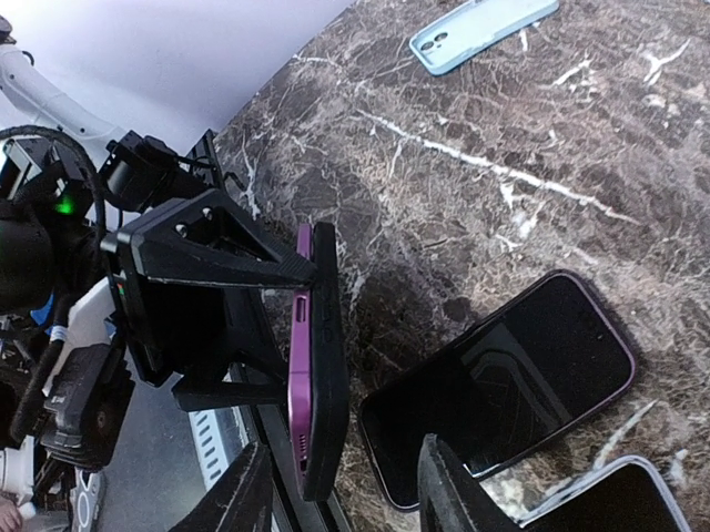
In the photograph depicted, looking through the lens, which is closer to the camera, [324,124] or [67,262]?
[67,262]

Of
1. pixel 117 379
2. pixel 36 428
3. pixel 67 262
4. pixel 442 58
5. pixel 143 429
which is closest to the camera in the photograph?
pixel 36 428

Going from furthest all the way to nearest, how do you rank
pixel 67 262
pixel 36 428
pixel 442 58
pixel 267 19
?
pixel 267 19 > pixel 442 58 > pixel 67 262 > pixel 36 428

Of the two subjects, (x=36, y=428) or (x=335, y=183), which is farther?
(x=335, y=183)

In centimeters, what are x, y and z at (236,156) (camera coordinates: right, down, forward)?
(-14.6, -14.9, 48.7)

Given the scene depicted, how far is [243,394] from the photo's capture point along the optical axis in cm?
19.9

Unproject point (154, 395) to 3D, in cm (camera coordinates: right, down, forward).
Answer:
(-21.5, 14.5, 37.6)

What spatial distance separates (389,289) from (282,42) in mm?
484

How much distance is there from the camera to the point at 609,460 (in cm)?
13.4

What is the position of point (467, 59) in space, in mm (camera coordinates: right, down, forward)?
(112, -189, 299)

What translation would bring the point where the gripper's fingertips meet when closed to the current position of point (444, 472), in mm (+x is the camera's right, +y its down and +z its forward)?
(22, -6, -18)

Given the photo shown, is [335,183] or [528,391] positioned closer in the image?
[528,391]

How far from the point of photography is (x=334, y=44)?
46.7cm

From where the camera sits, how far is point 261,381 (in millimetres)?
271

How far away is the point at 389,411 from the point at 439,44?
0.34m

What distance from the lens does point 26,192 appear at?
0.19 meters

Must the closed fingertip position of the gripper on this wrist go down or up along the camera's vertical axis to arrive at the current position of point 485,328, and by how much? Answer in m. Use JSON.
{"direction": "up", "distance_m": 0.019}

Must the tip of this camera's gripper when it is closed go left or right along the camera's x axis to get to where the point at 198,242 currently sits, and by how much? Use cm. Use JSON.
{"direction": "left", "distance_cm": 7.1}

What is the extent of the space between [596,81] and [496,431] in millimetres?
246

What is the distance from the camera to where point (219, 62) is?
1.718 feet

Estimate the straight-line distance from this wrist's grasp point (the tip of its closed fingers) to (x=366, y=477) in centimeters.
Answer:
13.7

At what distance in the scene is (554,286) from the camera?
0.18 meters

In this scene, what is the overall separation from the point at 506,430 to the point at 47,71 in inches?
28.00

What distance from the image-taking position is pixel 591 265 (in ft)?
0.58

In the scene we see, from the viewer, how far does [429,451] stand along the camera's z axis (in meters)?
0.09

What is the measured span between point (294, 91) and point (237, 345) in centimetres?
36.8

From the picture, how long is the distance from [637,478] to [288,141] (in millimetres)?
431
